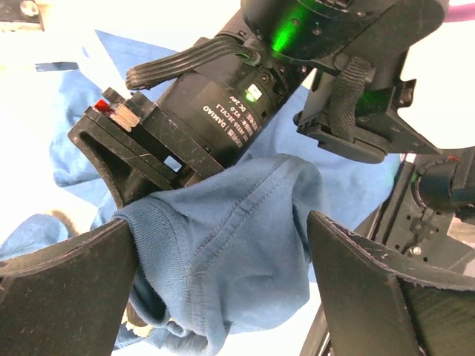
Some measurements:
the garment at (x=221, y=241) z-depth	0.126 m.
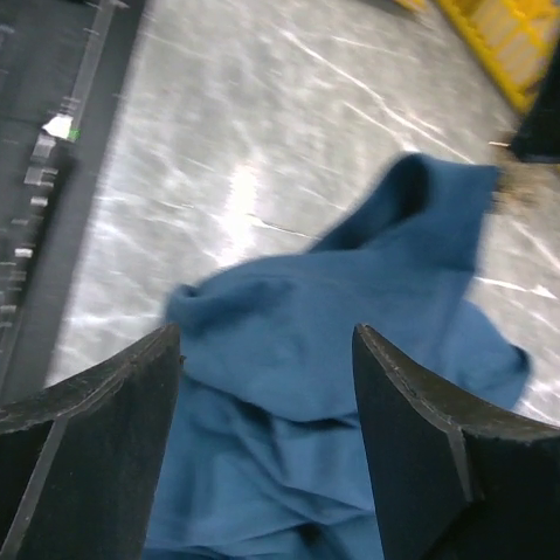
the blue garment at (x=265, y=474) z-depth	0.228 m.
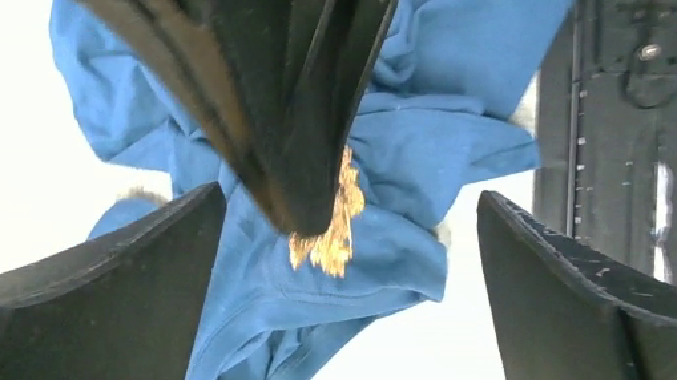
the blue garment at (x=482, y=12) z-depth	0.410 m.
